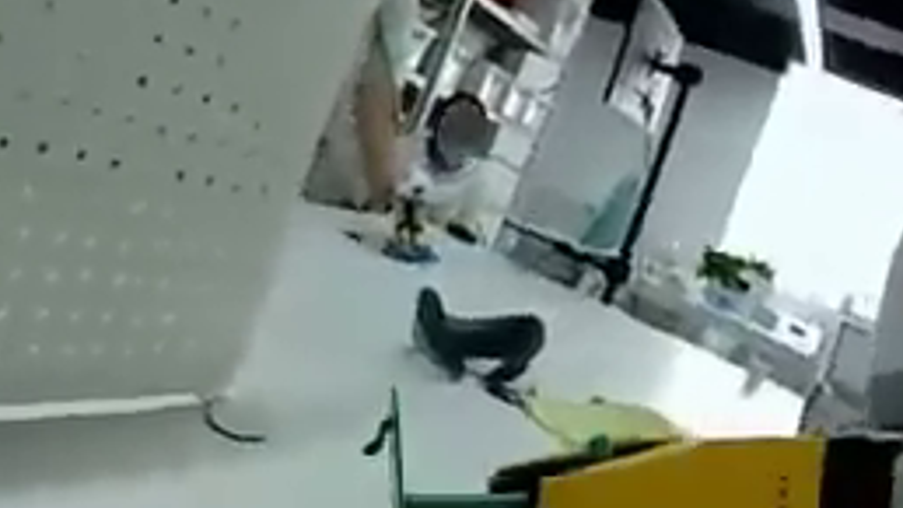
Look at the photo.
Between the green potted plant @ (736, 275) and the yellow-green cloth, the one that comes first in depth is the yellow-green cloth.
